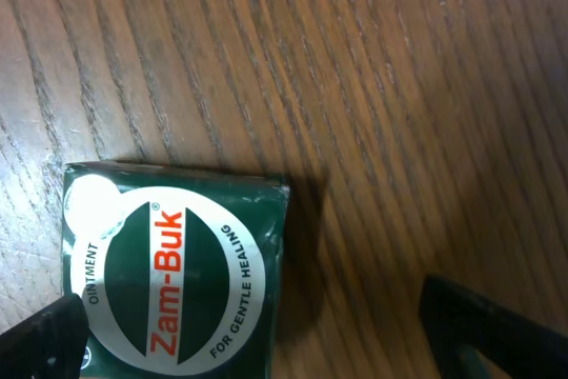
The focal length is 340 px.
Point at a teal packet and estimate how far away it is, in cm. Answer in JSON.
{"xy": [173, 231], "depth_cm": 9.1}
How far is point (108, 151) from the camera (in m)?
0.117
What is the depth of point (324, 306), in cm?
12.1
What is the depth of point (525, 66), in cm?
10.9
